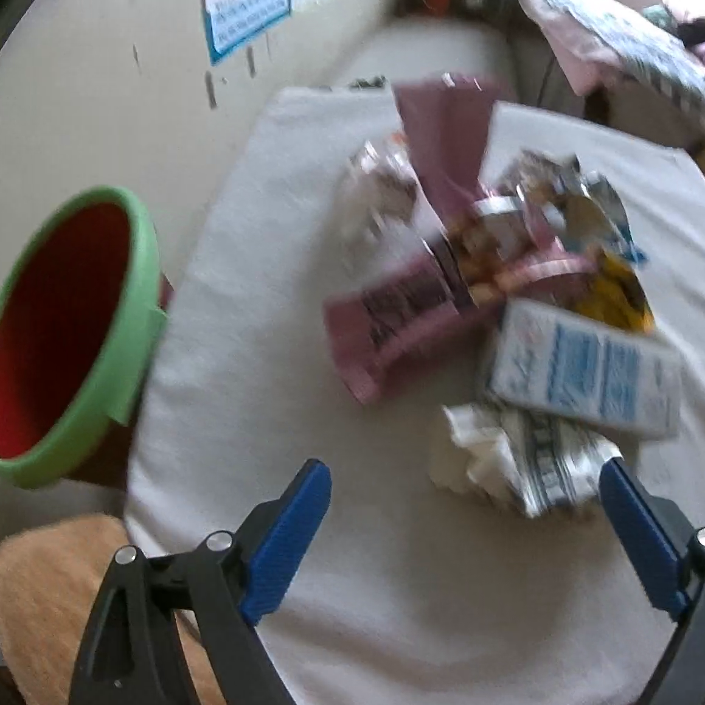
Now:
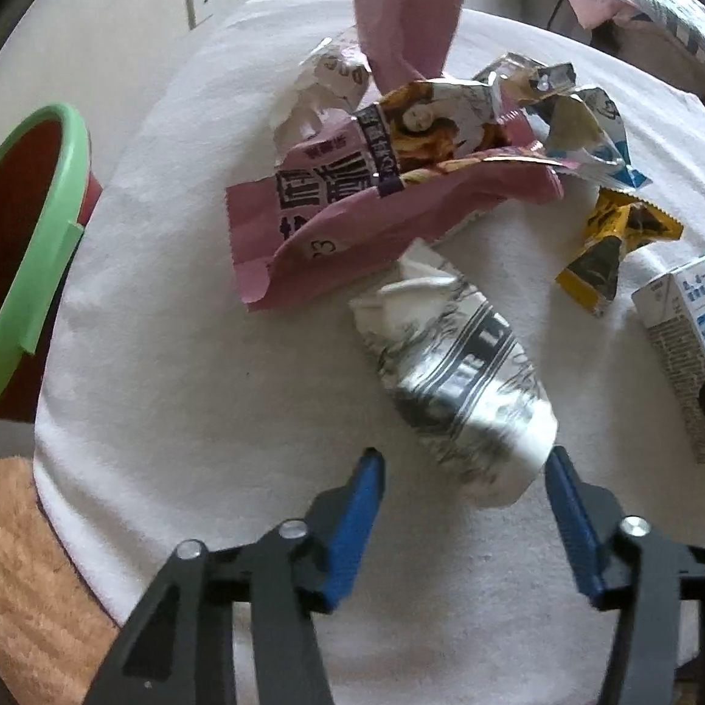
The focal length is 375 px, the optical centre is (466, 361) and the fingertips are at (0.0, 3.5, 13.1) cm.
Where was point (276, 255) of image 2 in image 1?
[378, 362]
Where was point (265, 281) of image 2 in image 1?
[369, 382]
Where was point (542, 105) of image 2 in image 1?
[557, 200]
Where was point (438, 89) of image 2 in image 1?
[487, 217]
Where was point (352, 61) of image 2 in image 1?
[405, 178]
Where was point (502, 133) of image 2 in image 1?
[531, 239]
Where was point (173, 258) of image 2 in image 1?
[266, 347]
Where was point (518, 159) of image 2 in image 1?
[552, 271]
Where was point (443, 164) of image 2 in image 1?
[496, 278]
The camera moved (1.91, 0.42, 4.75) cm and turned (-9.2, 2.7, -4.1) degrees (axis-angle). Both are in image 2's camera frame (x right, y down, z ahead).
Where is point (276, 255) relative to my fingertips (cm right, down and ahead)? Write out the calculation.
In image 1: (378, 362)
Lens distortion: too large to triangulate
Estimated depth ≈ 11.2 cm
Right of the camera ≈ -6.5 cm
Down from the camera ≈ -3.6 cm
From the fingertips = (right, down, depth) - fingertips = (-6.5, -3.6, 11.2) - (0.0, 3.5, 13.1) = (-6.5, -7.1, -1.9) cm
Would closing now pinch that exact spot? no
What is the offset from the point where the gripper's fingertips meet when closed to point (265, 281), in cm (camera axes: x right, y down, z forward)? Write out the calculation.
In image 1: (369, 382)
Lens distortion: too large to triangulate
Estimated depth ≈ 12.1 cm
Right of the camera ≈ -7.4 cm
Down from the camera ≈ -2.9 cm
From the fingertips = (right, down, depth) - fingertips = (-7.4, -2.9, 12.1) - (0.0, 3.5, 13.1) = (-7.4, -6.4, -1.0) cm
Would closing now pinch that exact spot? no
